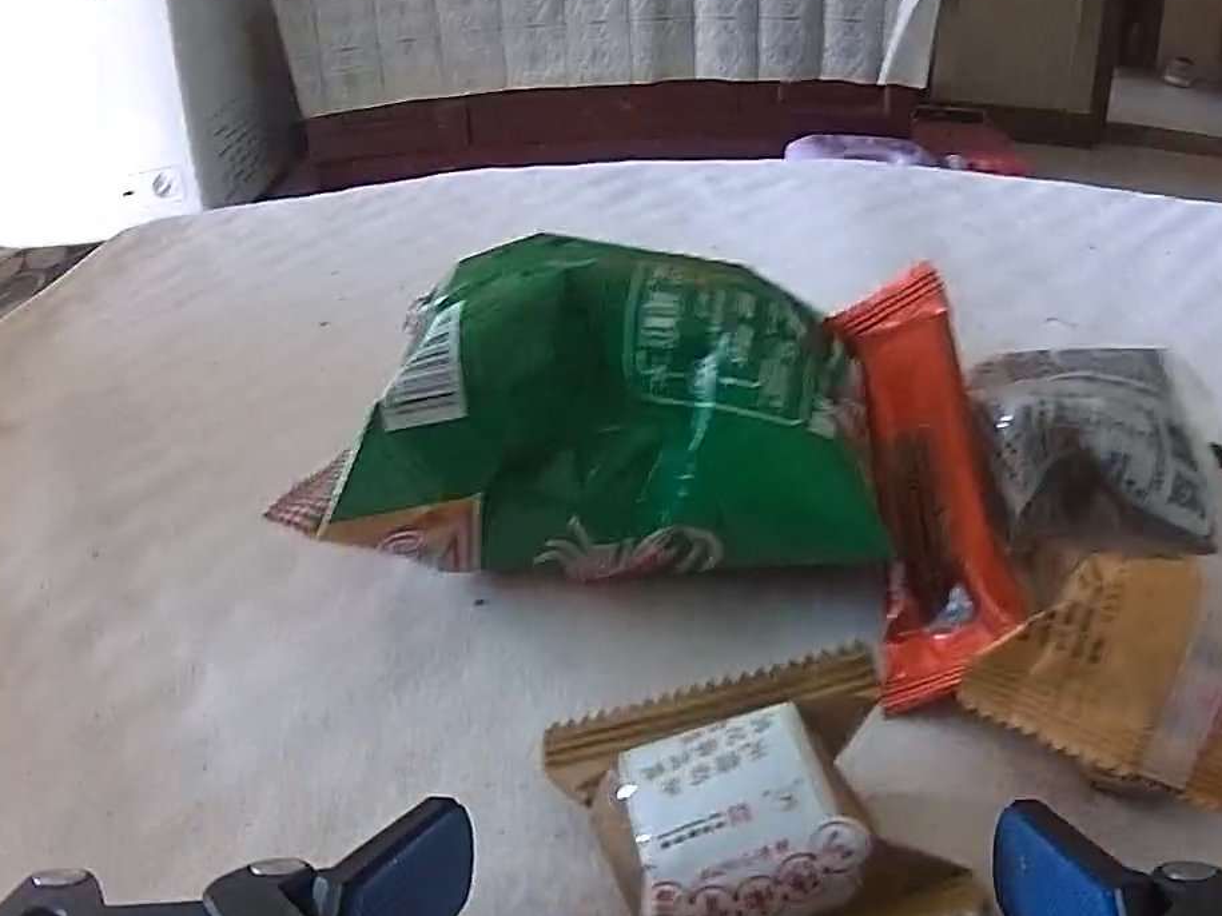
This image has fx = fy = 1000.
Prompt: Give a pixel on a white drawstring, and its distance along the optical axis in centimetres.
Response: I don't see the white drawstring anywhere in the frame.

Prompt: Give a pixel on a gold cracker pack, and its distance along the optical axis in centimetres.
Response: (1139, 678), 16.2 centimetres

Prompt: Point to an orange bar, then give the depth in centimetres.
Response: (927, 490), 21.5 centimetres

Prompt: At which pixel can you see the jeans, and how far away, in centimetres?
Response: I can't spot any jeans.

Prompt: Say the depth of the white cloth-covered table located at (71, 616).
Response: Depth: 21.8 centimetres.

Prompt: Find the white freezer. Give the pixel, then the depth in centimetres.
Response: (15, 10), 118.1 centimetres

